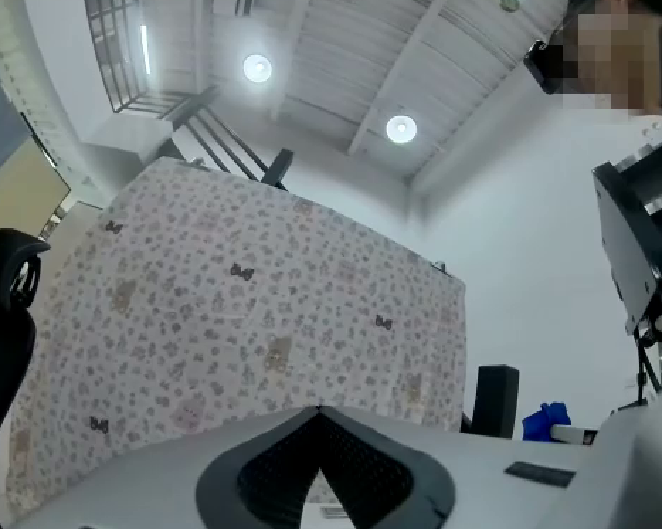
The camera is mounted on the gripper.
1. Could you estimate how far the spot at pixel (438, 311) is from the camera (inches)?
Approximately 40.5 in
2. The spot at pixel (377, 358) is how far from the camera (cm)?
Approximately 78.9 cm
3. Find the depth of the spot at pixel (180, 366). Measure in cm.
Approximately 54.2 cm
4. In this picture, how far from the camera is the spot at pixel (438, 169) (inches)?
Approximately 167.8 in
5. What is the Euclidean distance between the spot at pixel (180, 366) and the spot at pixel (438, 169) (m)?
Approximately 5.225 m
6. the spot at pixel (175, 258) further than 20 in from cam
Yes
